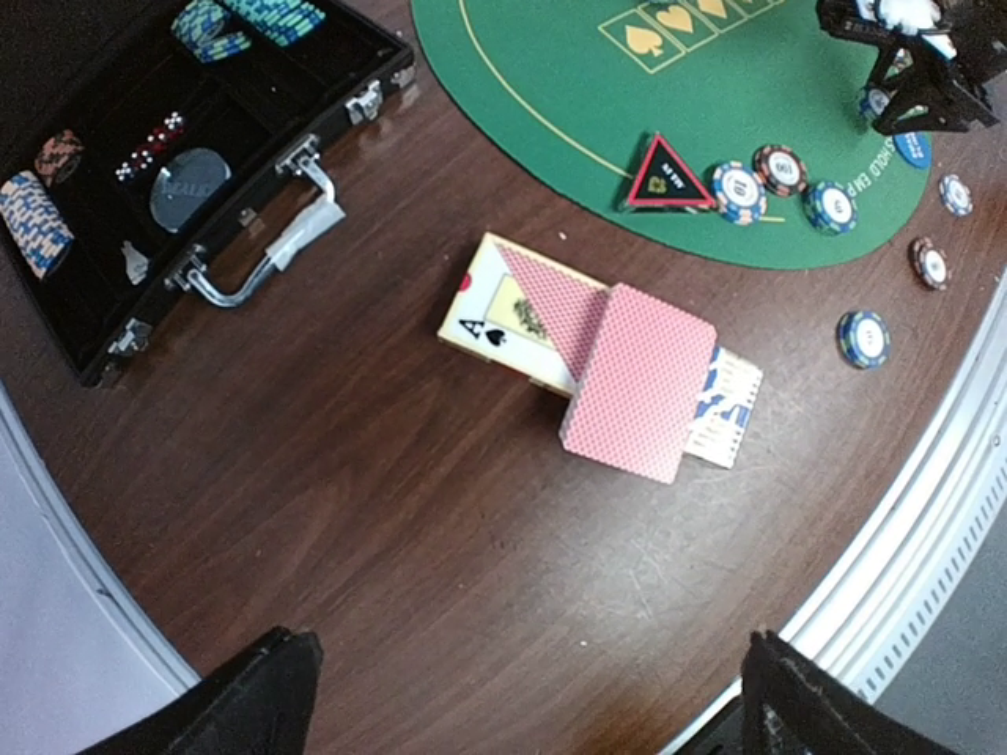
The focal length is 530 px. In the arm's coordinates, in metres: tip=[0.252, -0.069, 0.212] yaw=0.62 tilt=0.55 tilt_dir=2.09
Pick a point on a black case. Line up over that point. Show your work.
Black case: at (268, 106)
Going straight down, the gripper lands at: (501, 529)
Gap right in the picture ≈ -0.156 m
Gap up in the picture ≈ 0.261 m
Picture right, in the arm's axes = (cos(yaw), sin(yaw)) = (cos(0.62), sin(0.62)) = (0.814, 0.581)
Picture up, in the arm's axes = (-sin(yaw), cos(yaw)) = (-0.581, 0.814)
Move = gap right × picture right + gap up × picture up = -0.156 × (0.814, 0.581) + 0.261 × (-0.581, 0.814) = (-0.279, 0.122) m
Target = tip + move = (0.252, -0.069) + (-0.279, 0.122) = (-0.027, 0.053) m
Length of the move = √((-0.279)² + 0.122²) = 0.305 m
Already lined up (within 0.02 m)? 0.305 ≥ 0.02, so no
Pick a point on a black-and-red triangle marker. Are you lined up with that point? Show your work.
Black-and-red triangle marker: at (666, 184)
Going straight down, the gripper lands at: (501, 529)
Gap right in the picture ≈ 0.102 m
Gap up in the picture ≈ 0.210 m
Picture right, in the arm's axes = (cos(yaw), sin(yaw)) = (cos(0.62), sin(0.62)) = (0.814, 0.581)
Picture up, in the arm's axes = (-sin(yaw), cos(yaw)) = (-0.581, 0.814)
Move = gap right × picture right + gap up × picture up = 0.102 × (0.814, 0.581) + 0.210 × (-0.581, 0.814) = (-0.039, 0.230) m
Target = tip + move = (0.252, -0.069) + (-0.039, 0.230) = (0.213, 0.161) m
Length of the move = √((-0.039)² + 0.230²) = 0.233 m
Lined up (within 0.02 m)? 0.233 ≥ 0.02, so no
